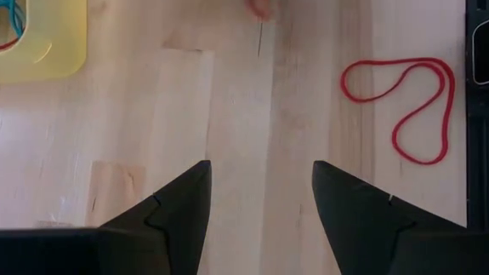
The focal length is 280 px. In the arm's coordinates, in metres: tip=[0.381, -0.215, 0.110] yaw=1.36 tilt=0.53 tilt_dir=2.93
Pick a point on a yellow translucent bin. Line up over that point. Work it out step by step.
Yellow translucent bin: pixel (47, 54)
Spot straight below the gripper: (251, 173)
Gap right in the picture: about -0.138 m
Gap up in the picture: about 0.077 m
Picture right, in the arm's axes = (cos(yaw), sin(yaw)) = (cos(1.36), sin(1.36)) = (0.209, 0.978)
Picture up, in the arm's axes = (-sin(yaw), cos(yaw)) = (-0.978, 0.209)
Move = gap right * picture right + gap up * picture up = -0.138 * (0.209, 0.978) + 0.077 * (-0.978, 0.209) = (-0.104, -0.119) m
New position = tip + move = (0.381, -0.215) + (-0.104, -0.119) = (0.277, -0.334) m
Length of the move = sqrt((-0.104)^2 + (-0.119)^2) = 0.158 m
Lined up before the move (within 0.02 m)? 0.158 >= 0.02, so no
